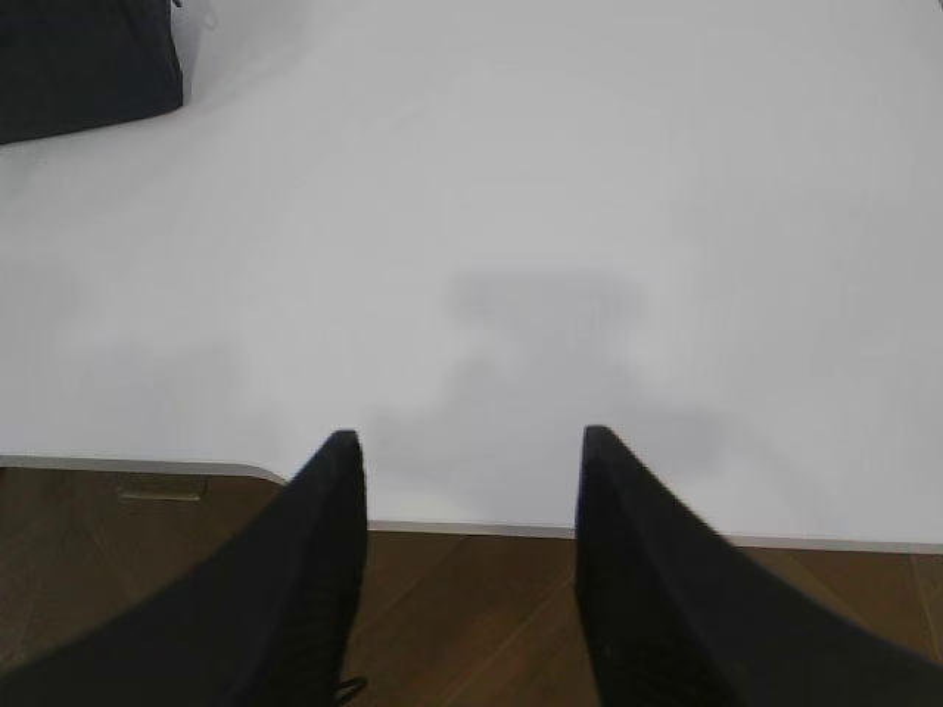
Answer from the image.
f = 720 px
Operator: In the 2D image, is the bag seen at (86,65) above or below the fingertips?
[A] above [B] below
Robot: [A]
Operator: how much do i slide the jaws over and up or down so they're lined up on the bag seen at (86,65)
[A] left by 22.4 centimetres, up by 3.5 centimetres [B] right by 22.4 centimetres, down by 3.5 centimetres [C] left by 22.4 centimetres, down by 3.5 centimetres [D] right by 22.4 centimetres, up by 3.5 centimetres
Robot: [A]
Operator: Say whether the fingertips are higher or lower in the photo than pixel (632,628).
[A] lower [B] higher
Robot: [B]
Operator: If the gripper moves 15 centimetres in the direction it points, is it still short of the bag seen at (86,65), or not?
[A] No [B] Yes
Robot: [B]
